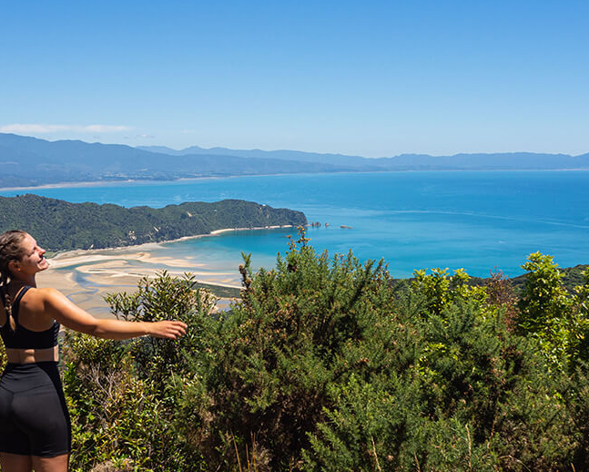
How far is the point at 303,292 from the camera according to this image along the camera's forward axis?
4.37 meters

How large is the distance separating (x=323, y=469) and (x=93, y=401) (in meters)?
2.45

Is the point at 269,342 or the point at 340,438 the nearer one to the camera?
the point at 340,438

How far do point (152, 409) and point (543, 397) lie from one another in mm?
3052

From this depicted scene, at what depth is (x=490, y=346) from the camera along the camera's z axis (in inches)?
147

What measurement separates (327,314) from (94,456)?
2219 mm

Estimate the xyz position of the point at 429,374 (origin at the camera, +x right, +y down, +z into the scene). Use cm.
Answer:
(99, 102, 374)

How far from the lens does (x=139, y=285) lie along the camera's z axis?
16.9 ft

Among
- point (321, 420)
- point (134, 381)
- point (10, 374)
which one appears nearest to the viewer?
point (10, 374)

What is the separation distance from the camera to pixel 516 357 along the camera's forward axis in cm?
387

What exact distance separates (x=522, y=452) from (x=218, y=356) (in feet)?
7.04

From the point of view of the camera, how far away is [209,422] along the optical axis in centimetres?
346

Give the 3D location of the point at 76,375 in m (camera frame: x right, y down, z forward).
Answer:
(-1.96, 1.26, 4.47)

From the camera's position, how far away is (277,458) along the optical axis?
3.46 meters

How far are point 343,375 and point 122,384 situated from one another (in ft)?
6.67

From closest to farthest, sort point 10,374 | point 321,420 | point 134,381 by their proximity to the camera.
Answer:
point 10,374, point 321,420, point 134,381

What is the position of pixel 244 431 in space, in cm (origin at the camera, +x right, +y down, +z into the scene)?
(-35, 137, 349)

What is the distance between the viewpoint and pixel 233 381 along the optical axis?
11.8 ft

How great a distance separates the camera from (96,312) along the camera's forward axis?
7205 cm

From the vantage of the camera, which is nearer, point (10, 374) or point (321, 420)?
point (10, 374)

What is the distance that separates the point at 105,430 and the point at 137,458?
0.47 metres

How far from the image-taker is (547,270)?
14.3 m

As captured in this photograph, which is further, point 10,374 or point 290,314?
point 290,314
